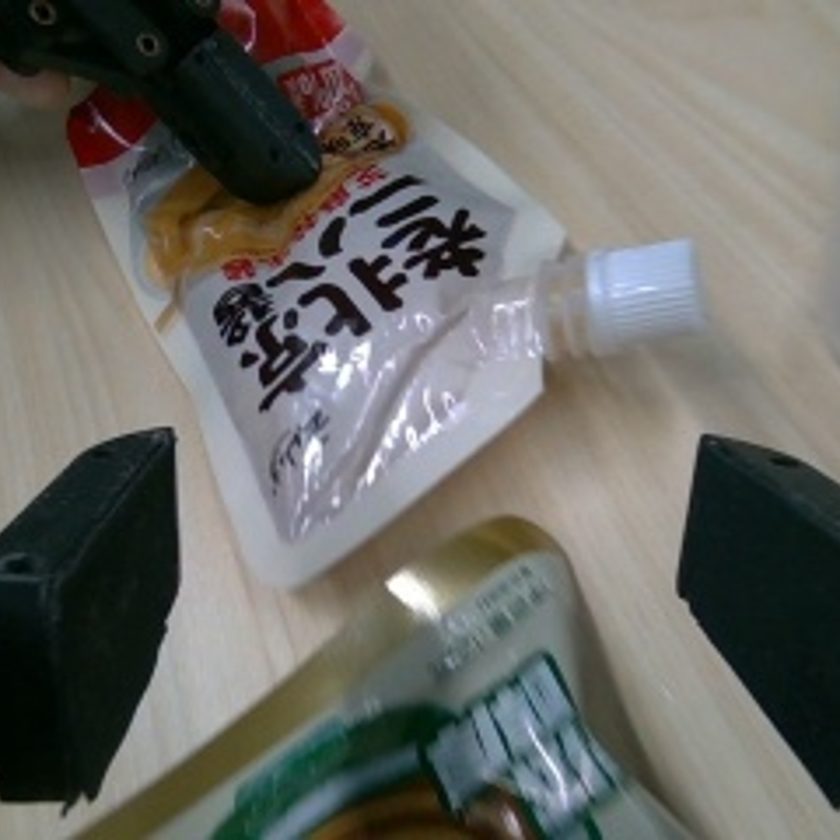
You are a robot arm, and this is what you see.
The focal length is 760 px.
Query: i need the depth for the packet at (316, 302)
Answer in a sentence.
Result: From the lens, the packet at (316, 302) is about 15.8 cm away.
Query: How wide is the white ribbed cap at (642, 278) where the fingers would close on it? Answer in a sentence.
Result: To fit around the white ribbed cap at (642, 278), the fingers should spread 1.8 cm.
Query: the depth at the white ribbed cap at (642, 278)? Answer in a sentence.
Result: The white ribbed cap at (642, 278) has a depth from the camera of 13.5 cm.
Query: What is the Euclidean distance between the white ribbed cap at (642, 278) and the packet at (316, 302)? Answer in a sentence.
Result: The vector from the white ribbed cap at (642, 278) to the packet at (316, 302) has a length of 6.3 cm.
